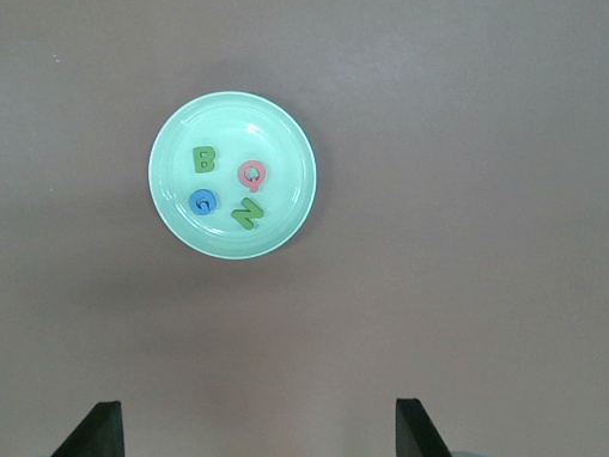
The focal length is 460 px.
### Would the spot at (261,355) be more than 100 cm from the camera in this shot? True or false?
False.

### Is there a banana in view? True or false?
False.

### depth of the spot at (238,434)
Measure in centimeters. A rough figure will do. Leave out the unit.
65

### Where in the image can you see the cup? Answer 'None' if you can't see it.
None

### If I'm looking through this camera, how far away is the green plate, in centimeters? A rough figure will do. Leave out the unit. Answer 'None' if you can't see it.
56

